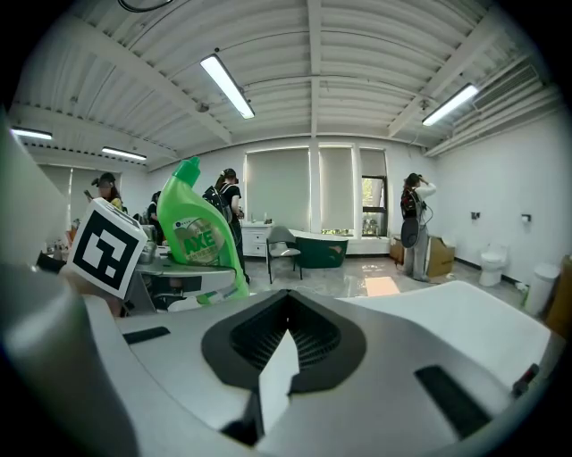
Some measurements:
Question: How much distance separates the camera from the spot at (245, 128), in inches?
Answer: Around 95.8 in.

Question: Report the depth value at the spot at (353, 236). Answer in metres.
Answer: I'd estimate 2.852 m.

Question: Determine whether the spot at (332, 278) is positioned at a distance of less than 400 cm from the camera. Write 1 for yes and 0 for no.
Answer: 1

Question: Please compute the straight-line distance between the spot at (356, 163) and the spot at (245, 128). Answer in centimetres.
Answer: The distance is about 248.7 cm.

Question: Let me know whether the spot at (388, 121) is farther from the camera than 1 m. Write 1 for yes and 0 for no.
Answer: 1

